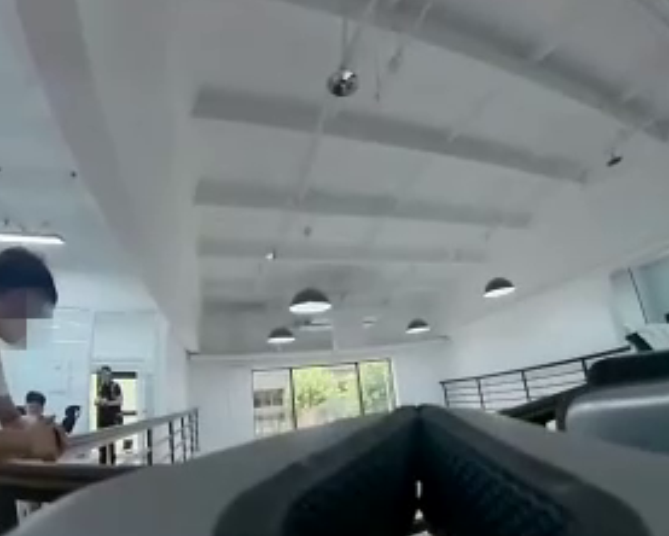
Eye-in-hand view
Report the depth value at the surface at (x=435, y=143).
384 centimeters
Report the depth value at the surface at (x=539, y=334).
603 centimeters
Report the depth value at the surface at (x=467, y=162).
436 centimeters
Report the depth value at the surface at (x=233, y=126).
354 centimeters
Report the depth value at the surface at (x=660, y=315).
458 centimeters
Report the depth value at the surface at (x=489, y=204).
550 centimeters
